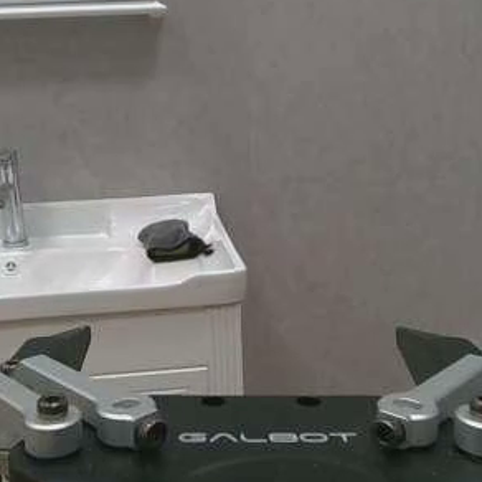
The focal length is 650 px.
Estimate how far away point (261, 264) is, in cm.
141.9
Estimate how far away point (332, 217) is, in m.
1.417
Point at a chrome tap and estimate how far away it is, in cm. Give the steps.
Position in the image: (7, 202)
Edges: (1, 149), (13, 246)
Size in pixels = √((13 - 1)² + (246 - 149)²) = 98 px
Actual size ≈ 19.4 cm
Distance = focal length · actual size / size in pixels = 650 · 19.4 / 98 = 128.7 cm
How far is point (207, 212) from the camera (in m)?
1.326
